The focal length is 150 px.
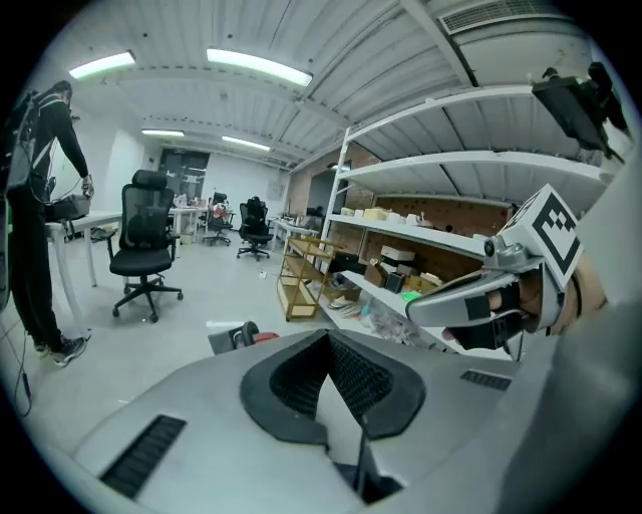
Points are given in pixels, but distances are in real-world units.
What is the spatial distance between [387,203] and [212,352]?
211.9 centimetres

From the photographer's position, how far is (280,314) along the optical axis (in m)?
1.365

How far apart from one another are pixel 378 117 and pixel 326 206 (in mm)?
1589

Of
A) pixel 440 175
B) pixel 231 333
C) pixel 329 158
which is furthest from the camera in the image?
pixel 329 158

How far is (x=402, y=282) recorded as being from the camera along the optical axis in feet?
2.947

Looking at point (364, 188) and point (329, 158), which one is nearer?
point (364, 188)

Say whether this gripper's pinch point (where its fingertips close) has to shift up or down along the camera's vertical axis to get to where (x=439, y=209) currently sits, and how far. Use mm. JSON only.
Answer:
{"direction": "up", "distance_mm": 473}

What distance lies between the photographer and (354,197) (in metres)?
2.153

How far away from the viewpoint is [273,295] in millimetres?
1657

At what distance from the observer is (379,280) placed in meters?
0.931

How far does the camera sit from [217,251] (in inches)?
99.82

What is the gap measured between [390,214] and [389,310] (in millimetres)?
878

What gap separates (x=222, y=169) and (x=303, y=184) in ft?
8.559

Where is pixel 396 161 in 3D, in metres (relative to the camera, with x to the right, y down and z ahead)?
(0.459, -0.615, 0.840)

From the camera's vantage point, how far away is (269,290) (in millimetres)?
1737

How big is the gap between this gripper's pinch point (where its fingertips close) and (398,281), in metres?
0.891

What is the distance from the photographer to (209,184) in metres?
3.628

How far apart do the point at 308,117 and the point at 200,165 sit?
11.998ft

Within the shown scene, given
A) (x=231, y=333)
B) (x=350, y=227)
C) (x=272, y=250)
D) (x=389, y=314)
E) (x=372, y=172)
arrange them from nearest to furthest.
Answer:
(x=231, y=333)
(x=372, y=172)
(x=389, y=314)
(x=350, y=227)
(x=272, y=250)

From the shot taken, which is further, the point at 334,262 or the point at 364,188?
the point at 364,188

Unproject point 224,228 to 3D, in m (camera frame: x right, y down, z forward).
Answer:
(-2.228, -0.608, 2.954)

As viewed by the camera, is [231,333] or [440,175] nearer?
[231,333]

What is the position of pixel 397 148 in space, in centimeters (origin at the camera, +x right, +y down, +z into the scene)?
(71.4, -107.4, 124.3)

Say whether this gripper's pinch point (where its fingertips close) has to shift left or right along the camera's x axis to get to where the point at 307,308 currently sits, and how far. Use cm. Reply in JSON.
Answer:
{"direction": "left", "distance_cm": 17.9}

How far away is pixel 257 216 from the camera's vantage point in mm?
3001

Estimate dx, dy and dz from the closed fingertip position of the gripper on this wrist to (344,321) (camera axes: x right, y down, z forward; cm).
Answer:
(15.1, 50.3, 111.3)

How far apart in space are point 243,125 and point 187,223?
2460 mm
